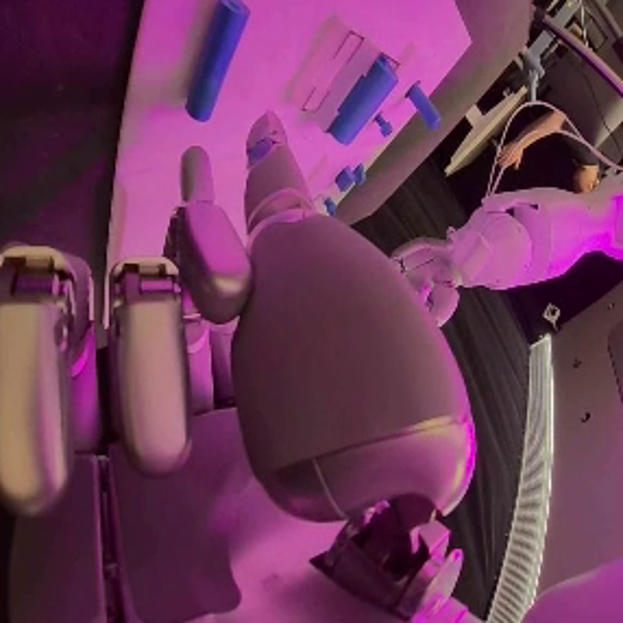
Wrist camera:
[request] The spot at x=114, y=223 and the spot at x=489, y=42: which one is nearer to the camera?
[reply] The spot at x=114, y=223, by the look of it.
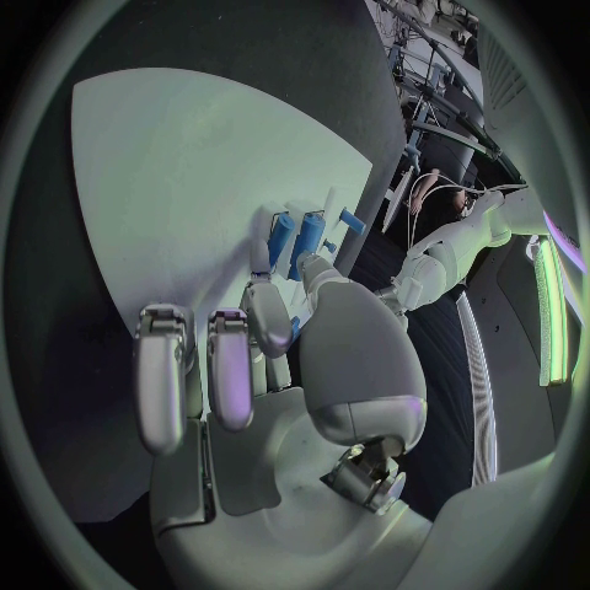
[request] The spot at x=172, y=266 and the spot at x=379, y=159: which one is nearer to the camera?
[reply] The spot at x=172, y=266, by the look of it.
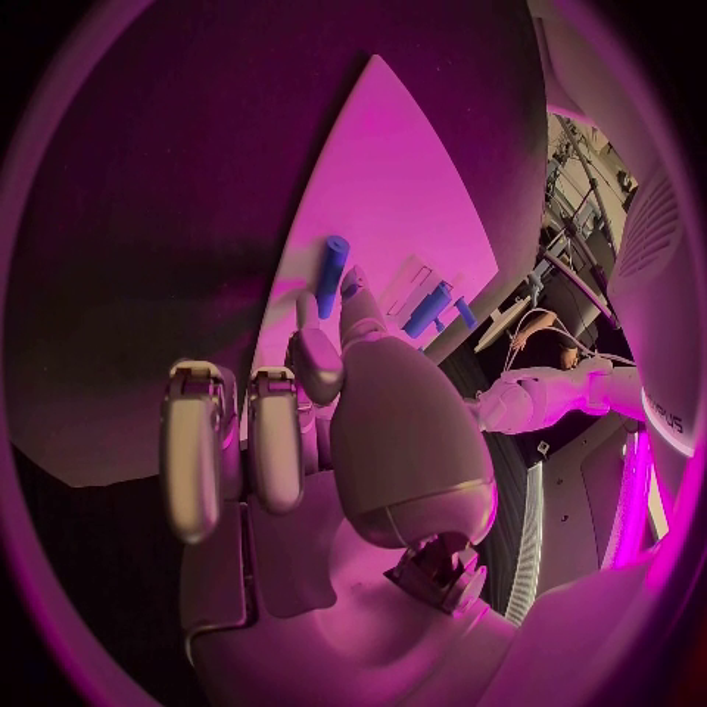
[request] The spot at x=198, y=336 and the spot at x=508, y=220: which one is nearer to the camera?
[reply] The spot at x=198, y=336, by the look of it.
